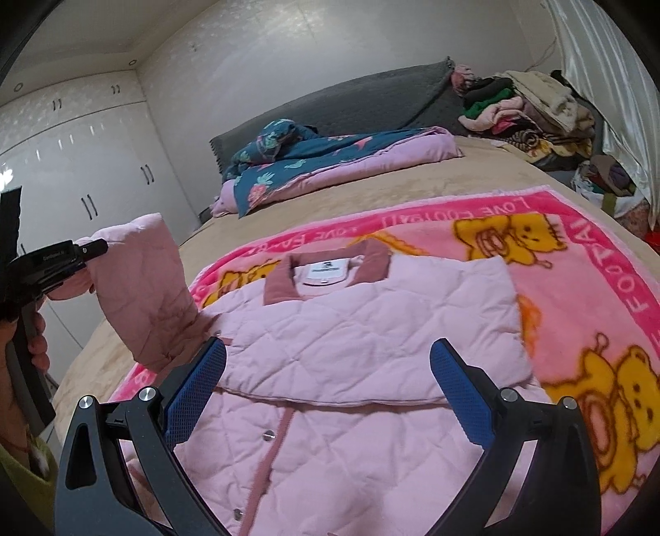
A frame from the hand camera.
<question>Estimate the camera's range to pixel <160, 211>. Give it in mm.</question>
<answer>2176</answer>
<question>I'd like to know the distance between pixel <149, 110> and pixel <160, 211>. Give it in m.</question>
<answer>1.284</answer>
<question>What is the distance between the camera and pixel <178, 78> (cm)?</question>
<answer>170.4</answer>
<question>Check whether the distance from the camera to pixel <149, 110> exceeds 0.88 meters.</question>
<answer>Yes</answer>
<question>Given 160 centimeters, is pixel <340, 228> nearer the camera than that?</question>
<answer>Yes</answer>
